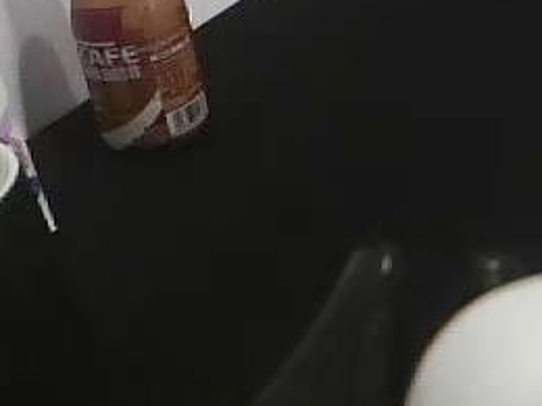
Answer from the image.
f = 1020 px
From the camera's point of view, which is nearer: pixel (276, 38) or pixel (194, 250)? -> Pixel (194, 250).
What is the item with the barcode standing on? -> It is standing on a black surface.
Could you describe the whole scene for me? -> A brown bottle with a coffee-style label stands on a black surface, close to a pale wall. At the left edge there are partly visible white items and a thin stick-like object with purple markings. In the lower right, a rounded white object is partly in view beside dark, shiny shapes that look like gripper fingers.
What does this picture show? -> It shows a close view of a dark tabletop with a brown labelled bottle near a light wall and a smooth white object cut off at the lower right corner.
